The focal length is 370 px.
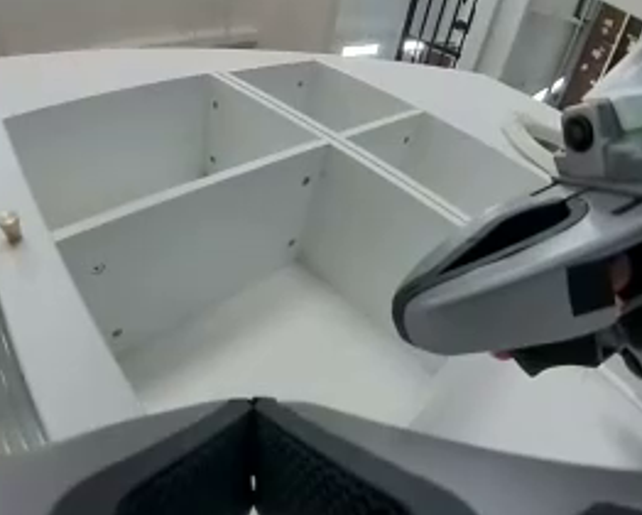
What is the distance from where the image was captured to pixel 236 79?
2.098ft

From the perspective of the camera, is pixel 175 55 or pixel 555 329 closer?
pixel 555 329

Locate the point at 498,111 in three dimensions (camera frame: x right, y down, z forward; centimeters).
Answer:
(89.3, -69.0, 170.7)

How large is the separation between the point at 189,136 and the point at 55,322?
0.573m

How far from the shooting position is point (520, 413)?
1.906ft

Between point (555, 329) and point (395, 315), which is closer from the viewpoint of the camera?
point (555, 329)

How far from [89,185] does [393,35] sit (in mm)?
6443

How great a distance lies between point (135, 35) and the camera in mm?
3761

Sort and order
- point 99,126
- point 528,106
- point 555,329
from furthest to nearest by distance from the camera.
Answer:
point 528,106 > point 99,126 > point 555,329

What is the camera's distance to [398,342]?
2.014 ft

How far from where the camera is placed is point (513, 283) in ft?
0.405

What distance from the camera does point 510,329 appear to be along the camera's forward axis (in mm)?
129

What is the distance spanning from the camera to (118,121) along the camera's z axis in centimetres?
56.0

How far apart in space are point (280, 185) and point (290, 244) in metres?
0.151

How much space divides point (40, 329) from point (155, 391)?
10.65 inches

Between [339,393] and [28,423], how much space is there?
41.7cm

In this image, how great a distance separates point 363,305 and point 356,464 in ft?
1.825

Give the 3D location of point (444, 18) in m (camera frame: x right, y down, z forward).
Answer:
(1.735, -3.049, 4.282)

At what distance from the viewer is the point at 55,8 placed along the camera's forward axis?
2829 mm

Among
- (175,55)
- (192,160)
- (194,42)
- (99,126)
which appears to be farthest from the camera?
(194,42)

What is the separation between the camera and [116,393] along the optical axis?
0.681 feet

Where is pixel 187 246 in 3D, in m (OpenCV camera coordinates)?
(-0.162, -0.012, 0.432)

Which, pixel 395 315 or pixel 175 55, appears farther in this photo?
pixel 175 55
